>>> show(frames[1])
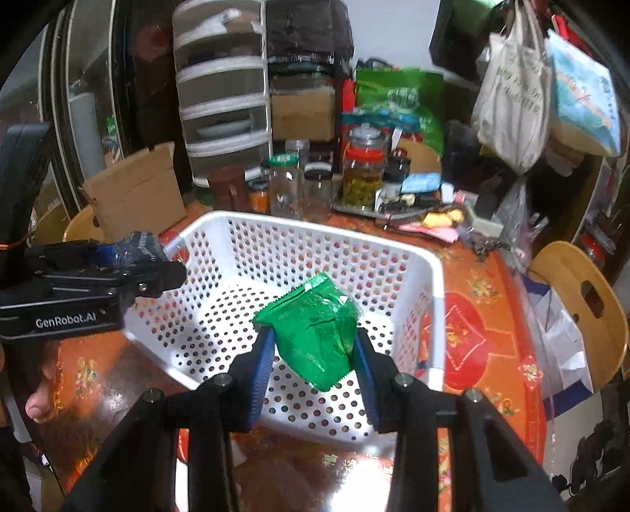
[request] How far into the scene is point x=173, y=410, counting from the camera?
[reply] 6.2 cm
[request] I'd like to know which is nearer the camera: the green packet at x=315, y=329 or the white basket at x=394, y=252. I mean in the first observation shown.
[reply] the green packet
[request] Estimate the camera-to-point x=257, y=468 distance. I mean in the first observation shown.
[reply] 18.4 cm
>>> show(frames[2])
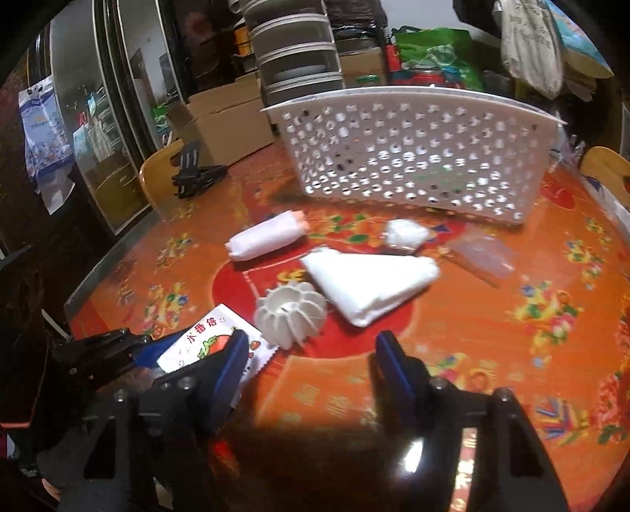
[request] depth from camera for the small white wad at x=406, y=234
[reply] 17.5 cm
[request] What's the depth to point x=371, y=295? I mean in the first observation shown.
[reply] 30.5 cm
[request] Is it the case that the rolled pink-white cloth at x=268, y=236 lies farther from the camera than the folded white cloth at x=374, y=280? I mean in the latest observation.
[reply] yes
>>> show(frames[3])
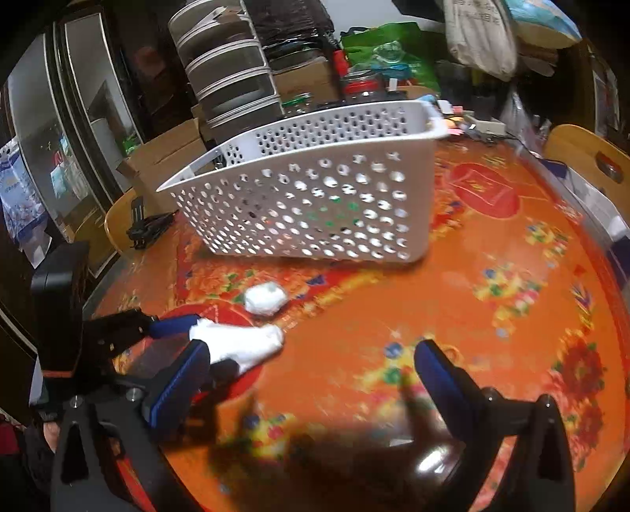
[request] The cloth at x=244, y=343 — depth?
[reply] 17.4 cm
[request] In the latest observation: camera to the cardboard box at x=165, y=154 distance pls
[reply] 46.6 cm
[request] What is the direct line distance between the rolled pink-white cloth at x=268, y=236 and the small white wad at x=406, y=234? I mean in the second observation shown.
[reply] 11.6 cm
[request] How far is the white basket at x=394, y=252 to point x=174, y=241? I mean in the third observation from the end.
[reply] 26.2 cm
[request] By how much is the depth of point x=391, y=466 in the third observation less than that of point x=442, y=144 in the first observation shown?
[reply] 68.6 cm
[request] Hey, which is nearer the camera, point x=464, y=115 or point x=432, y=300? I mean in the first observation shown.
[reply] point x=432, y=300
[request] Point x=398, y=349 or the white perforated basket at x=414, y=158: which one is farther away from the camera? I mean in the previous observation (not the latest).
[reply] the white perforated basket at x=414, y=158
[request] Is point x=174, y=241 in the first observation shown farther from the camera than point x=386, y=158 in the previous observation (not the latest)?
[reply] yes
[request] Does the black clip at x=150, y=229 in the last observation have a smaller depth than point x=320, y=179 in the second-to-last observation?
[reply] no
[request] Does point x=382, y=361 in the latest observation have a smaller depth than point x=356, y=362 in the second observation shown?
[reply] no
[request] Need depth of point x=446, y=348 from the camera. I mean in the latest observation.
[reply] 14.9 cm
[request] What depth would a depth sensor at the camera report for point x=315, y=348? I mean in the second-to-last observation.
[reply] 15.0 cm
